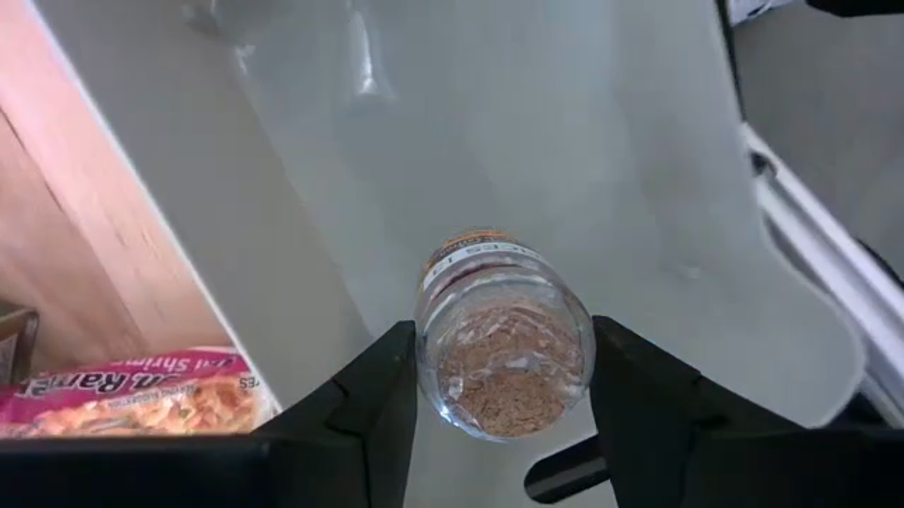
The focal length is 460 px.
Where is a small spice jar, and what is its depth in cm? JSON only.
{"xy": [506, 347], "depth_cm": 8.5}
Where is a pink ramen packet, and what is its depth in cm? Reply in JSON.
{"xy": [187, 392], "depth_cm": 13.5}
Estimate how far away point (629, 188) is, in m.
0.17
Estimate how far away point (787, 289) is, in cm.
14.6
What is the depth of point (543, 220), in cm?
17.9
